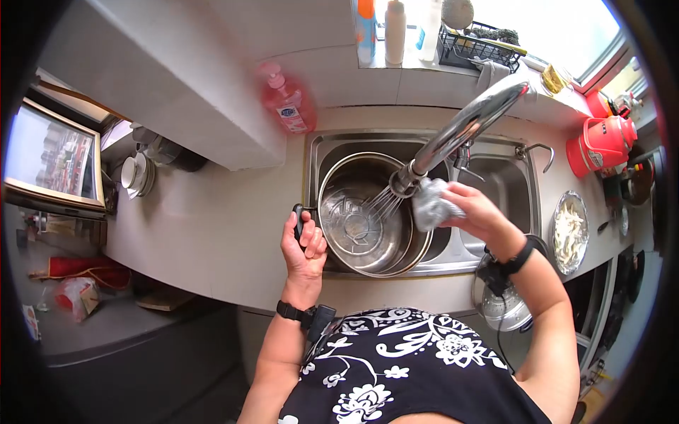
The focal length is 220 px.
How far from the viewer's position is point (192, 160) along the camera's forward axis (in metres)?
0.541

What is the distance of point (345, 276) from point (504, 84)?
0.635m

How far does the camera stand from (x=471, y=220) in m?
0.310

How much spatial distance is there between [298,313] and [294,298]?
28 millimetres

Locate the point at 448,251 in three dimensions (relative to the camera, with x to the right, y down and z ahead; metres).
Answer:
(0.295, 0.127, 0.517)

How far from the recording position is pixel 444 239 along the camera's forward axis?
556 mm

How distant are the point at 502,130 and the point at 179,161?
1.025 metres

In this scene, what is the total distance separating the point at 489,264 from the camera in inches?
11.41

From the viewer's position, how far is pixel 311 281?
361 millimetres

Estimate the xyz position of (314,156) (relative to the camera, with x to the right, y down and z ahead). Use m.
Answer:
(-0.064, -0.130, 0.593)

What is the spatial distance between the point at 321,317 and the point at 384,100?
552 mm

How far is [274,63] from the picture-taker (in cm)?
36.5

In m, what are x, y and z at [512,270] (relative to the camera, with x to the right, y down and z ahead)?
(0.285, 0.110, 0.257)

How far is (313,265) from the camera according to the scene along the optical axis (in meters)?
0.365

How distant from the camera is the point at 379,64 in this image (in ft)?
1.389

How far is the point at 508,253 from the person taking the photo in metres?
0.259
